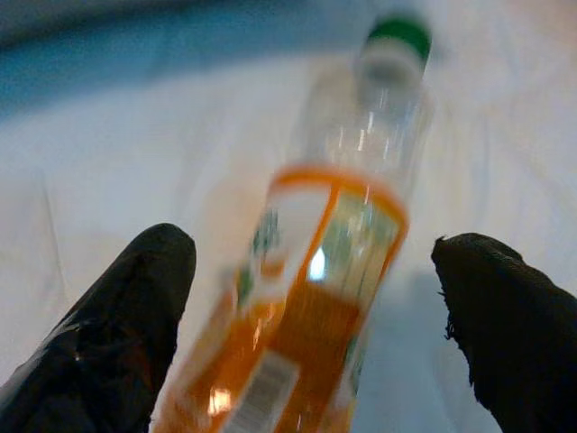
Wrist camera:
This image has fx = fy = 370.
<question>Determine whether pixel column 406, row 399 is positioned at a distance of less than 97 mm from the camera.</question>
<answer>no</answer>
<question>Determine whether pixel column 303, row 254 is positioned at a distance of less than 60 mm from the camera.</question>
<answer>no</answer>
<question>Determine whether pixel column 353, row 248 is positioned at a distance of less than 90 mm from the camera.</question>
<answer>no</answer>
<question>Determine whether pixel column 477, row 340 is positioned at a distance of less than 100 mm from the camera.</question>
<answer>yes</answer>
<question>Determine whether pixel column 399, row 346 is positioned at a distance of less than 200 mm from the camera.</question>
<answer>yes</answer>
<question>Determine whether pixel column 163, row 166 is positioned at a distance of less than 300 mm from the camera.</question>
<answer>yes</answer>
